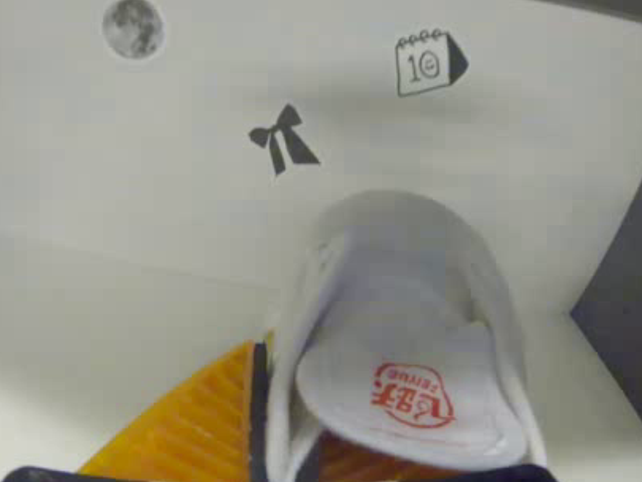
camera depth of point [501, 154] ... 29 centimetres
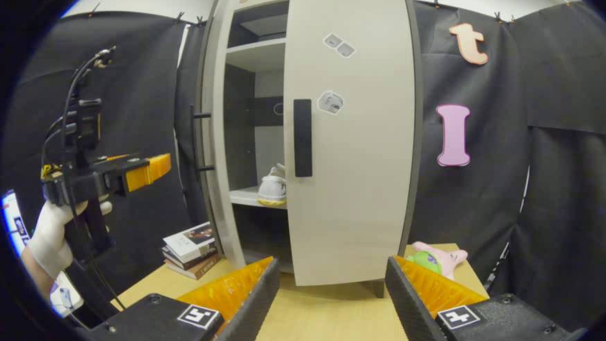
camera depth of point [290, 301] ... 55 centimetres
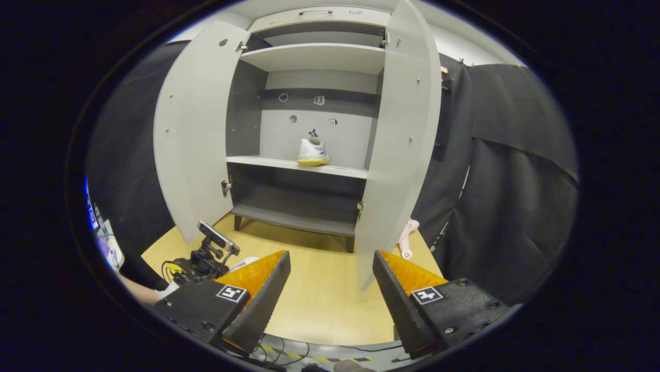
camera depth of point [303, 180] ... 73 centimetres
